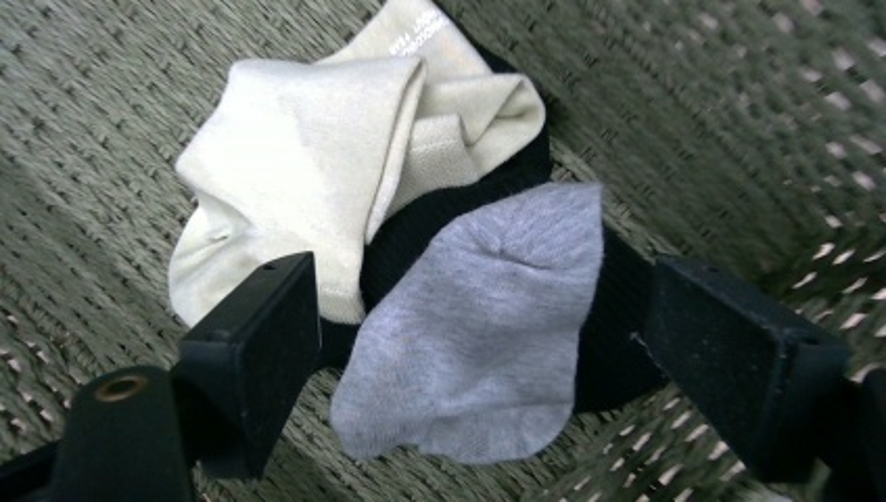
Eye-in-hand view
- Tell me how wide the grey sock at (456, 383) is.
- 2.3 in
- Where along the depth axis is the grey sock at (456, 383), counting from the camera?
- 5.5 in
